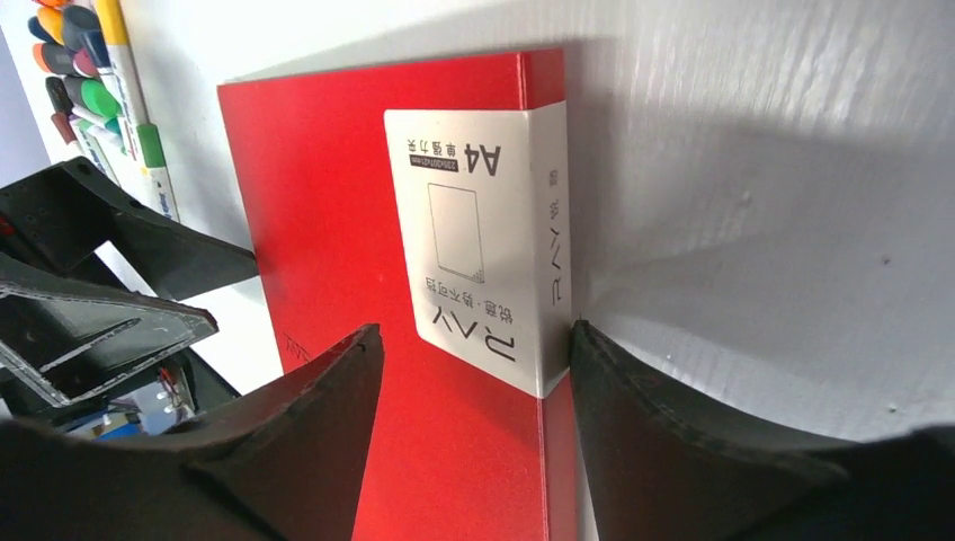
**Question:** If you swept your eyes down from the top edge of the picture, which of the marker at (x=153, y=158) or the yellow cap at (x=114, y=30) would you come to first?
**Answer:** the yellow cap

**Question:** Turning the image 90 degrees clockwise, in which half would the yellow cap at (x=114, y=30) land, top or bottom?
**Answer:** top

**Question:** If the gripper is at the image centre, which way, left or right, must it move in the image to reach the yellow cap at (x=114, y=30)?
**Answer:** left

